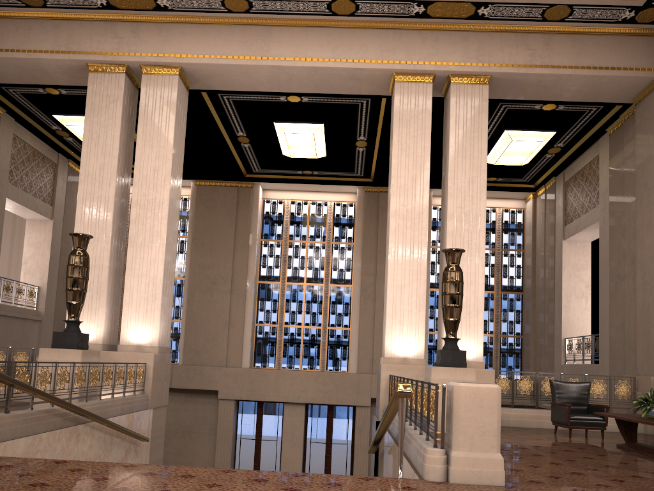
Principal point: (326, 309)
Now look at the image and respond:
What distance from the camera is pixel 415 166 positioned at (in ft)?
33.8

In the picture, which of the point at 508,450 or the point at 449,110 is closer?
the point at 508,450

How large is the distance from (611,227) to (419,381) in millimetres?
8488

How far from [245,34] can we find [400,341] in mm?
6347

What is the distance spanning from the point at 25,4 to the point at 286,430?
38.6ft

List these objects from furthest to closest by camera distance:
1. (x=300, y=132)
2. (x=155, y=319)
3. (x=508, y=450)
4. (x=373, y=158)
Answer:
(x=373, y=158) > (x=300, y=132) > (x=155, y=319) > (x=508, y=450)

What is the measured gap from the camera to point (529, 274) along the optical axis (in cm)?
1694

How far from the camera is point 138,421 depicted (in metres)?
9.22

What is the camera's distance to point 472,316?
9.99m

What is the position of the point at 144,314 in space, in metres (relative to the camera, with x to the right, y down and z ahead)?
(-3.31, 0.08, 10.16)

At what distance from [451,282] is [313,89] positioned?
5.22 m

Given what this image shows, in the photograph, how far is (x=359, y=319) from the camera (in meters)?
16.8

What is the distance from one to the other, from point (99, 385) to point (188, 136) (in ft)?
26.2

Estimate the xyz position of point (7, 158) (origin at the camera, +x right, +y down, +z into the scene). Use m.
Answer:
(-7.48, -3.54, 13.19)

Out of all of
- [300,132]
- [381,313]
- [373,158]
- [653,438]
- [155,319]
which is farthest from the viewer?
[381,313]

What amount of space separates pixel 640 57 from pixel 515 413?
269 inches

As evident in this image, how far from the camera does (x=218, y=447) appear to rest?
1624cm

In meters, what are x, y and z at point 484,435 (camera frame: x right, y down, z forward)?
(1.29, 1.02, 4.61)

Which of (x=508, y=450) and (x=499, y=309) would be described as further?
(x=499, y=309)

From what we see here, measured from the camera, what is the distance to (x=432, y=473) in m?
4.61

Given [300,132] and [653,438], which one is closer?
[653,438]

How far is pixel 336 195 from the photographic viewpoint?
1779 centimetres

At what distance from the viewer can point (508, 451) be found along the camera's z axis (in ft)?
21.7
